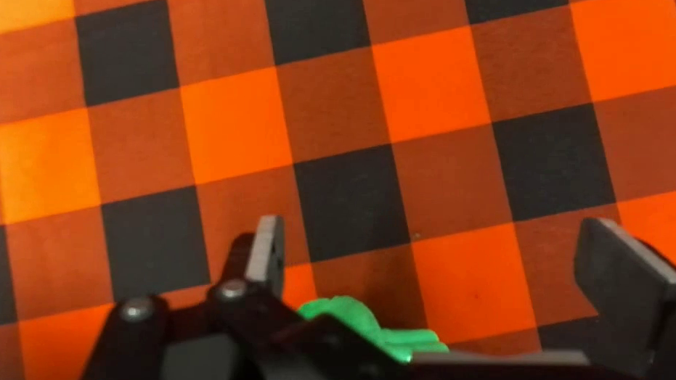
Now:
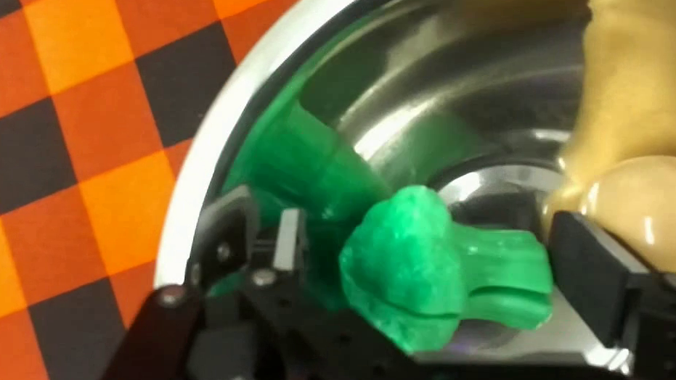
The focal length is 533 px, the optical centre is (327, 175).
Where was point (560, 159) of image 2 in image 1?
out of view
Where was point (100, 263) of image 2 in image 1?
out of view
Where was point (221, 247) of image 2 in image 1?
moved
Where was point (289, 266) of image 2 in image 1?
on the gripper
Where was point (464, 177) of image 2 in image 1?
out of view
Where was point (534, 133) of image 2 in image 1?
out of view
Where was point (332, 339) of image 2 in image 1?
on the gripper
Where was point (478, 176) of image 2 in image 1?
out of view
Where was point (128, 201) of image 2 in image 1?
out of view
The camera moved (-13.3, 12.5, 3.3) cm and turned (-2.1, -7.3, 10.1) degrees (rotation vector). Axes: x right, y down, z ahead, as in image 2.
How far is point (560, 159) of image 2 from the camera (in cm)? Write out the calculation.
Same point in image 1: out of view, so can't triangulate
Depth by eye ≈ 17.0 cm
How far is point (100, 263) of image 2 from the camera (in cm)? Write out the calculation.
Same point in image 1: out of view, so can't triangulate
Depth by eye ≈ 23.5 cm
